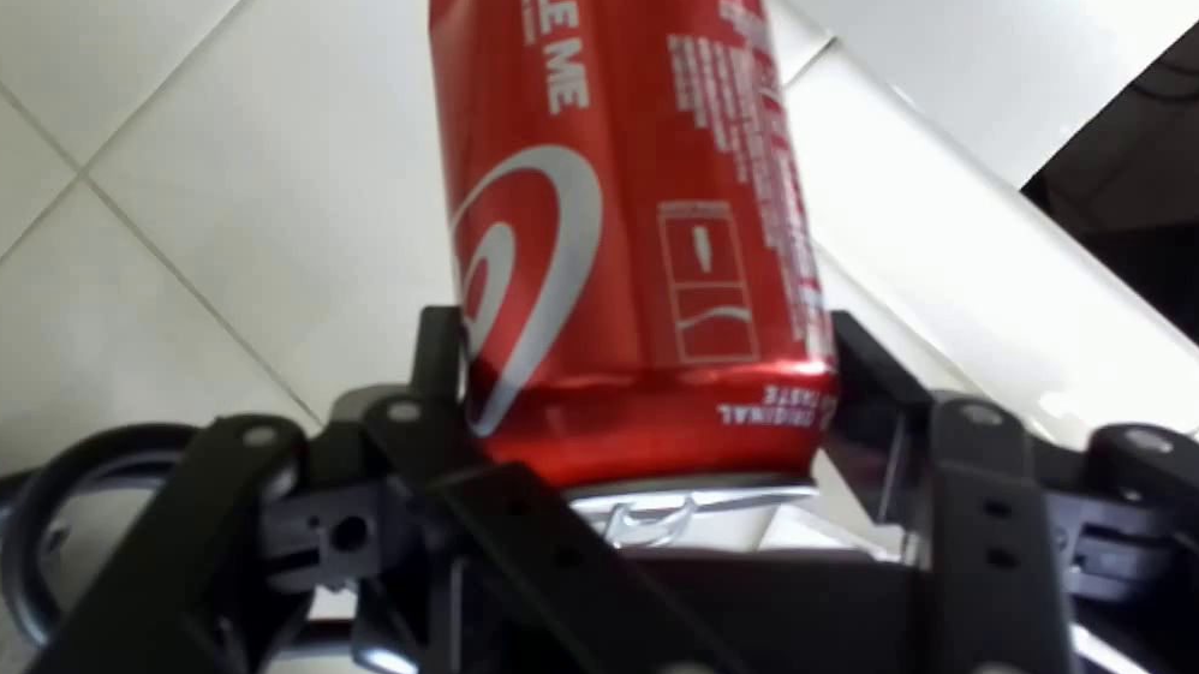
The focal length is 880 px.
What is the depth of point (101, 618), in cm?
8.4
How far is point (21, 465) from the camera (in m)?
0.31
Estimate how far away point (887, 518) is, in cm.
13.5
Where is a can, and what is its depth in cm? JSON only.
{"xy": [652, 368], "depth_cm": 12.3}
